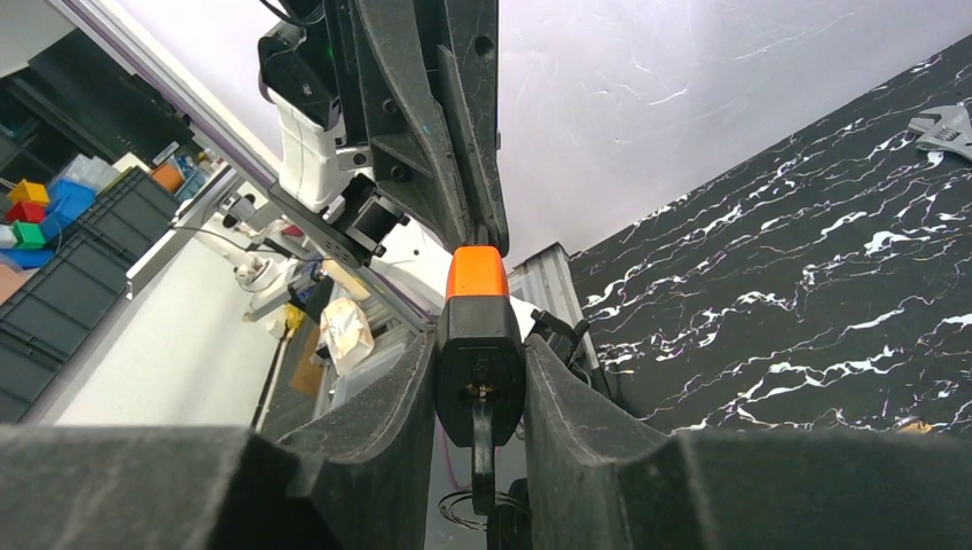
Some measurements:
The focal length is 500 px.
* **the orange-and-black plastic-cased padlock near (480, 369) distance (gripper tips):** 0.030 m
